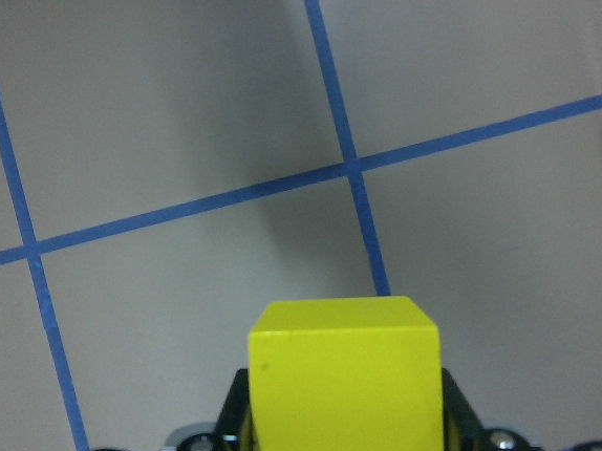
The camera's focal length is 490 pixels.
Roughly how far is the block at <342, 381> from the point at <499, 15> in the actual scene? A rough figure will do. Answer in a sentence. In the real scene, the block at <342, 381> and the point at <499, 15> are separated by 12 in, point to point.
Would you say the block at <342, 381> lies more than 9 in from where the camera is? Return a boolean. False
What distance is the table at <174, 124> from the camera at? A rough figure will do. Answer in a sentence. The depth at the table at <174, 124> is 14 in.
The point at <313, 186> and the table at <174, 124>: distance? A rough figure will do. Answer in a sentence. The segment joining the point at <313, 186> and the table at <174, 124> has a length of 4 in.
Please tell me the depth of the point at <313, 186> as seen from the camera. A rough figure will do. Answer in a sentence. The camera sees the point at <313, 186> at a depth of 14 in.
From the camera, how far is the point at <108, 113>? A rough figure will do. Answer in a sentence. The z-distance from the camera to the point at <108, 113> is 14 in.
